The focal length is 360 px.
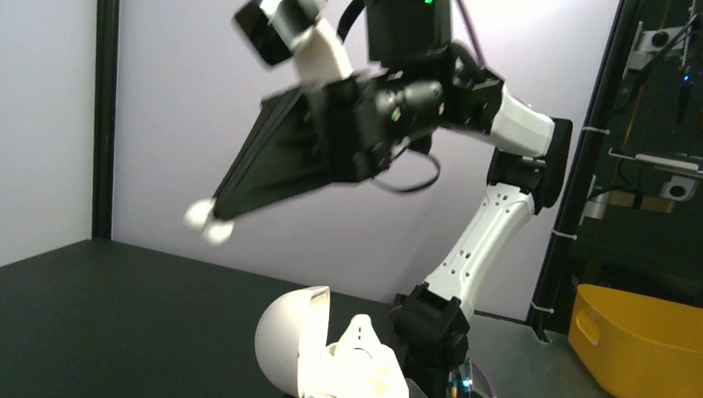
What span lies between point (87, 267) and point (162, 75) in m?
0.428

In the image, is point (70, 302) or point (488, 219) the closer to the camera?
point (488, 219)

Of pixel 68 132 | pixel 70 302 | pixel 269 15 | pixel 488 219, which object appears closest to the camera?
pixel 269 15

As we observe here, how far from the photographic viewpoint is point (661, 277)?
73.5cm

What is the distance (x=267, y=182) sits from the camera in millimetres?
219

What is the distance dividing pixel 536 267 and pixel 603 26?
47.6 cm

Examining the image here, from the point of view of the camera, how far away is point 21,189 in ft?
2.217

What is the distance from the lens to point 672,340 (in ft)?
2.253

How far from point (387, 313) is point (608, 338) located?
36.9cm

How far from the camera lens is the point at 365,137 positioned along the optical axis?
221mm

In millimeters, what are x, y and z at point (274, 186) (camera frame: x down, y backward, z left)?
(-10, -221, 49)

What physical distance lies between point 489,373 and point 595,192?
15.75 inches

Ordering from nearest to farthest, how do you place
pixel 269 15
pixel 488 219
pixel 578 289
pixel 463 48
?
pixel 269 15 → pixel 463 48 → pixel 488 219 → pixel 578 289

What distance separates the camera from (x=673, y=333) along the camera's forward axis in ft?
2.252

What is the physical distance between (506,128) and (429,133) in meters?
0.148

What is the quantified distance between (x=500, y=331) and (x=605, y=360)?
184mm

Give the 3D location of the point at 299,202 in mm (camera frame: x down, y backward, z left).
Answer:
(2, -793, 120)

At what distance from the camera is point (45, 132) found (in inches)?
27.45

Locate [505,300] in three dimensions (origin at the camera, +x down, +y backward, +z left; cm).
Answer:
(21.3, -77.4, -32.5)

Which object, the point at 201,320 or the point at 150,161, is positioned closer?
the point at 201,320

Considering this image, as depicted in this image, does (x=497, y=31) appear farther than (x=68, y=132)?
No

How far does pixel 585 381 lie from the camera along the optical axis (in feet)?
1.967

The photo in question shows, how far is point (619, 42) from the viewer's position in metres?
0.637
